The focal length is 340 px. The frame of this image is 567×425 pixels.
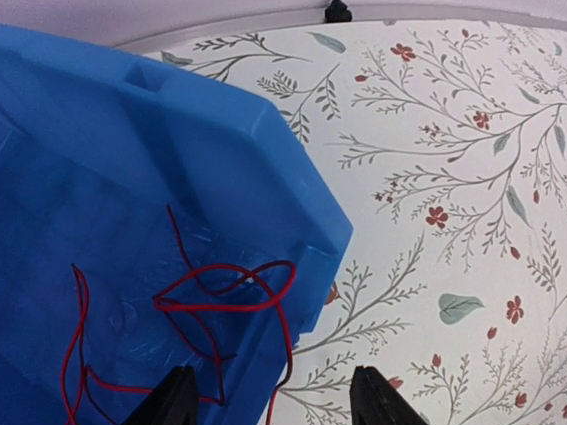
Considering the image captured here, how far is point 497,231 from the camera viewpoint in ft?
0.620

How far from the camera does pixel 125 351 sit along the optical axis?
0.153 metres

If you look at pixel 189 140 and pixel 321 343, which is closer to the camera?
pixel 189 140

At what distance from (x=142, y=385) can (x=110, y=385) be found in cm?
1.8

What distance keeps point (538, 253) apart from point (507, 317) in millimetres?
52

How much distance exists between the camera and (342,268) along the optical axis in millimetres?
176

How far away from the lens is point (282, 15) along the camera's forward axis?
23.5cm

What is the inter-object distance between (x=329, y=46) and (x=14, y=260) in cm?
24.9

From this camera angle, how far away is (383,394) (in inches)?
2.93

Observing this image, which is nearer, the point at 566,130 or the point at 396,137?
the point at 396,137

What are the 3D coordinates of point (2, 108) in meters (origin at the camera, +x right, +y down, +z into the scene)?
(-0.164, -0.061, 0.146)

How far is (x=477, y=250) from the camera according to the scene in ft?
0.604

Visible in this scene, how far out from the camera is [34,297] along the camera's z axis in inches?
6.07

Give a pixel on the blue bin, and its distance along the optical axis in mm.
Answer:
(77, 175), 176 mm

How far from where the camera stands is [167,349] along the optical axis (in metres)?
0.155

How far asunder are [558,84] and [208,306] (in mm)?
354

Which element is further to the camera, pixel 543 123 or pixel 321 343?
pixel 543 123

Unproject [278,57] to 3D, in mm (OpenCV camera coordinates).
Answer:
(-3, -104, 212)
